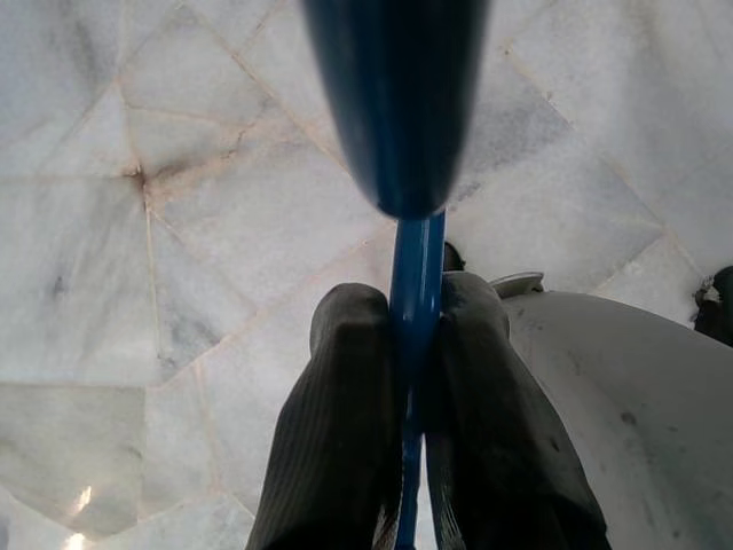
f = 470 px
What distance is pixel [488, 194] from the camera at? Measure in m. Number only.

0.606

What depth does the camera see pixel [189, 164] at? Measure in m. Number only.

0.649

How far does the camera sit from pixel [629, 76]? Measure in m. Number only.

0.579

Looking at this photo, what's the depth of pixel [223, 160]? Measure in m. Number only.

0.642

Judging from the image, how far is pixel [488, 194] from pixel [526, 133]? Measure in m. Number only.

0.090

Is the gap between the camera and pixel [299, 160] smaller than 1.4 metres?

yep

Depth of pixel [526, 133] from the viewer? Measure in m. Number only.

0.596

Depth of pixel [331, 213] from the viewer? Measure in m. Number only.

0.629

